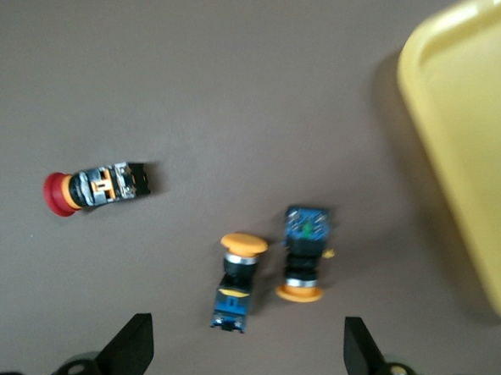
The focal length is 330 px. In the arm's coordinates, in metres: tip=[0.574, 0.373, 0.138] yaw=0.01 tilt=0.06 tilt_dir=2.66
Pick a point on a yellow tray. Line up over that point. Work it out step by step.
Yellow tray: at (483, 144)
Spot straight below the gripper: (268, 256)
Gap right in the image ≈ 0.188 m
Gap up in the image ≈ 0.099 m
Image right, in the arm's axes = (cos(yaw), sin(yaw)) = (cos(0.01), sin(0.01)) = (1.000, 0.010)
Image up, in the arm's axes = (-sin(yaw), cos(yaw)) = (-0.010, 1.000)
Move = gap right × image right + gap up × image up = 0.188 × (1.000, 0.010) + 0.099 × (-0.010, 1.000) = (0.187, 0.101) m
Goal = tip + move = (0.574, 0.373) + (0.187, 0.101) = (0.761, 0.474) m
Length of the move = √(0.187² + 0.101²) = 0.213 m
Lined up already (within 0.02 m)? 0.213 ≥ 0.02, so no
